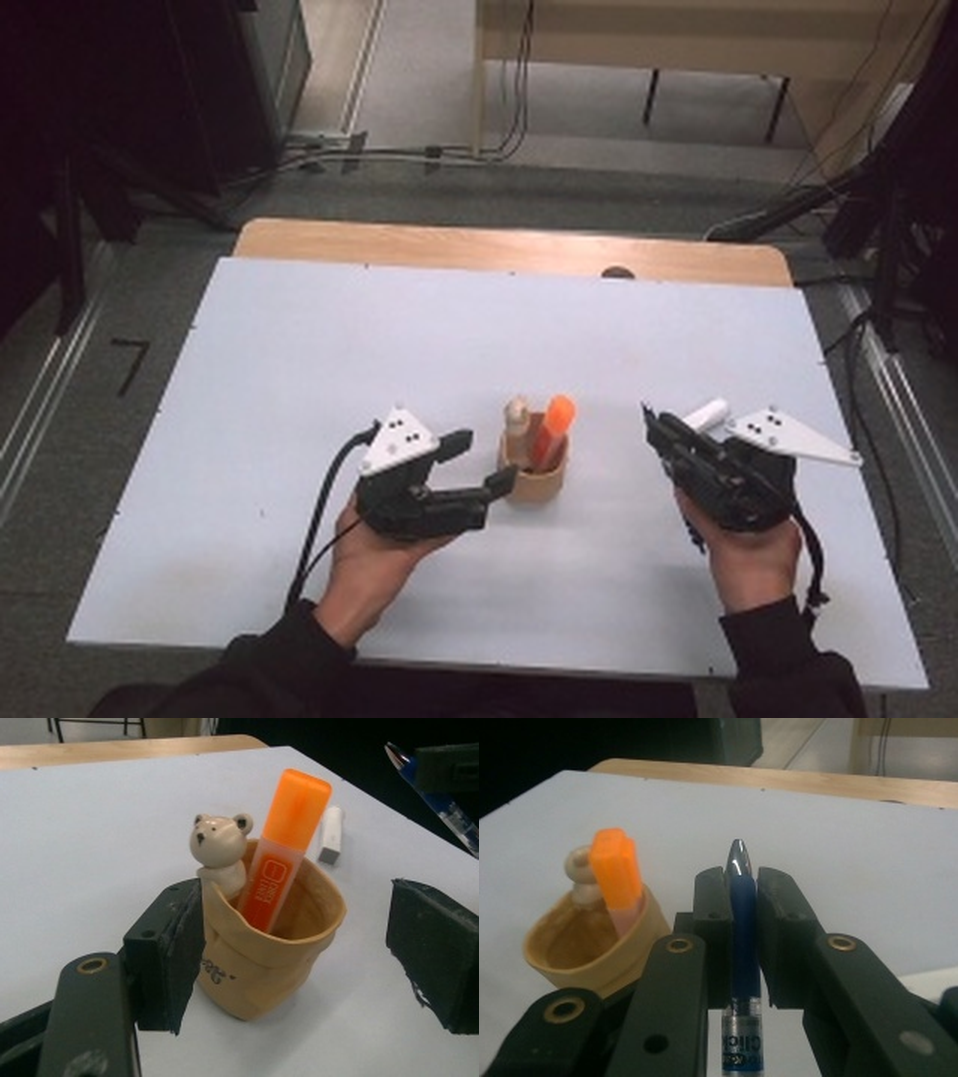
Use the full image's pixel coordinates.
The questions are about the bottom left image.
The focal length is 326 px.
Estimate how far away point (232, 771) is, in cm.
44.3
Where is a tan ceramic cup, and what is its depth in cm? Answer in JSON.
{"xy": [268, 958], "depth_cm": 14.8}
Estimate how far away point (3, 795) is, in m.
0.287
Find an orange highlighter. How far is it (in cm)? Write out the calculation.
Location: (284, 859)
Opposite edges: (259, 842), (301, 860)
Span in the image = √((301 − 259)² + (860 − 842)²) = 46 px
Real span ≈ 2.4 cm
Depth = focal length × real span ÷ span in the image = 326 × 2.4 ÷ 46 = 17.0 cm
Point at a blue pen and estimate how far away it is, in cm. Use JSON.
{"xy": [470, 830], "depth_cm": 20.2}
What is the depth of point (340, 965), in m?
0.241
